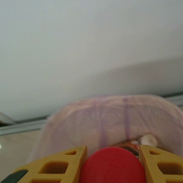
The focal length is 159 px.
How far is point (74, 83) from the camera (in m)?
0.601
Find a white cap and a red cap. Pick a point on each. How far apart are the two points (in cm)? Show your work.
White cap: at (147, 139), depth ~ 34.2 cm
Red cap: at (112, 172), depth ~ 6.8 cm
Gap across the image ~ 9.8 cm
Depth gap = 34.2 - 6.8 = 27.4 cm
Total distance = sqrt(gap across the image**2 + depth gap**2) = sqrt(9.8**2 + 27.4**2) = 29.1 cm
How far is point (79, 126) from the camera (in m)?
0.326
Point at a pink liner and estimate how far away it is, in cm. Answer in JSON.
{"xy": [121, 102], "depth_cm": 27.6}
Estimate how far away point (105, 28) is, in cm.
42.3
